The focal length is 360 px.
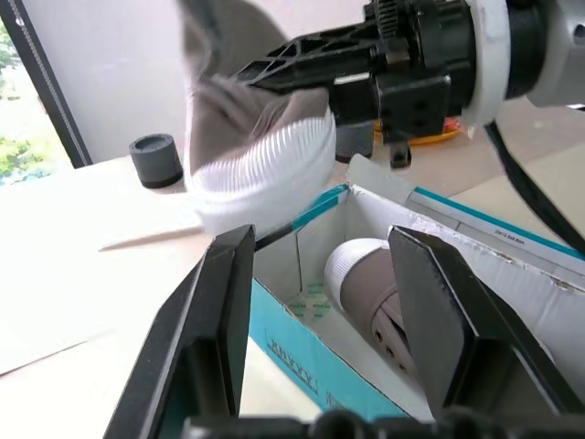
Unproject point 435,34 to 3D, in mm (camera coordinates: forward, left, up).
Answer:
(131, -53, 70)

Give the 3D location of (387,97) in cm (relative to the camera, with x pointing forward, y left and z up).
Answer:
(13.4, -3.6, 4.7)

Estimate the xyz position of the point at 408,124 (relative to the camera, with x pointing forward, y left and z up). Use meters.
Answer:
(0.144, -0.047, 0.039)

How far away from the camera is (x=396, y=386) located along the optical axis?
0.656 feet

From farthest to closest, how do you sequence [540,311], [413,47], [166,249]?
[166,249] → [540,311] → [413,47]

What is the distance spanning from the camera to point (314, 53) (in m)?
0.143

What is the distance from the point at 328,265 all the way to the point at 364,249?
0.029 meters

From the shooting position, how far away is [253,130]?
137 millimetres

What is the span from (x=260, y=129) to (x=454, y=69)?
77mm

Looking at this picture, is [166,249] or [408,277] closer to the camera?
[408,277]

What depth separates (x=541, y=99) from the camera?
5.74 inches

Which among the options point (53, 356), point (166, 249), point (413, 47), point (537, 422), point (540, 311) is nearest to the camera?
point (537, 422)

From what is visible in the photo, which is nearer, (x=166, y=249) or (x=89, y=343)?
(x=89, y=343)

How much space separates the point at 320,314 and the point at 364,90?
6.30 inches

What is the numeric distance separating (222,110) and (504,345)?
0.402 ft

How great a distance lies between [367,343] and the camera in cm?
22.2

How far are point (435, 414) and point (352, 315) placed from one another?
0.154 m

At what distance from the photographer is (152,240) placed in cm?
33.7

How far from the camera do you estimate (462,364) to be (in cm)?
6.4

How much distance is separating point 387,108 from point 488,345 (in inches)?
3.96

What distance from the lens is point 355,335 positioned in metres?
0.231

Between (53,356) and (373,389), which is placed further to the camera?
(53,356)

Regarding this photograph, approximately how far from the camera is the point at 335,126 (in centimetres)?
14.8
